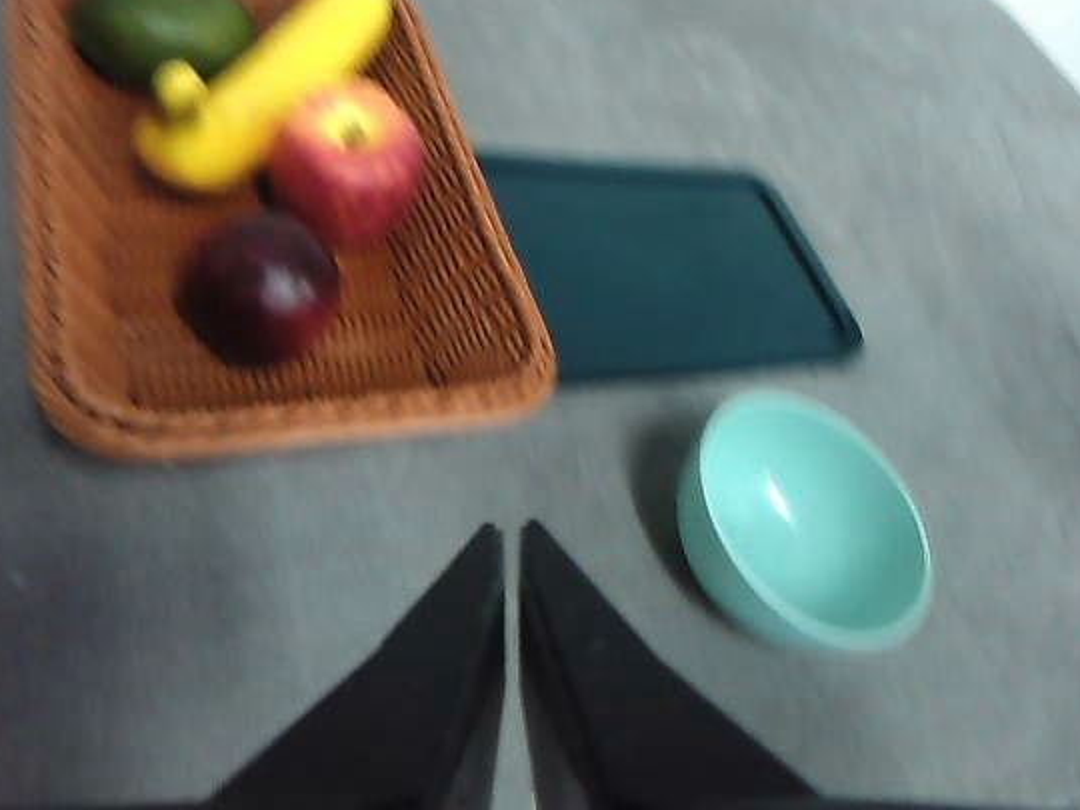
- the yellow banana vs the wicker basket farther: the yellow banana
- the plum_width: 6.2 cm
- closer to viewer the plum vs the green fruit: the plum
